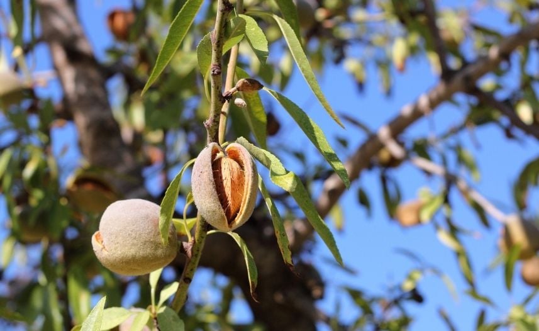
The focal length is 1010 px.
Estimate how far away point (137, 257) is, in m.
0.505
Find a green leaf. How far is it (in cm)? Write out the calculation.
Location: (295, 192)
Edges: (243, 137), (342, 264)
Span in the image = √((342 - 243)² + (264 - 137)²) = 161 px
Real span ≈ 7.8 cm
Depth = focal length · real span / span in the image = 1010 · 7.8 / 161 = 48.9 cm
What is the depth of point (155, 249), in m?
0.508
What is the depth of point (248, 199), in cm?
46.4
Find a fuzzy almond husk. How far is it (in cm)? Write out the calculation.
Location: (224, 185)
Edges: (218, 145), (227, 231)
Span in the image = √((227 - 218)² + (231 - 145)²) = 86 px
Real span ≈ 4.0 cm
Depth = focal length · real span / span in the image = 1010 · 4.0 / 86 = 47.0 cm
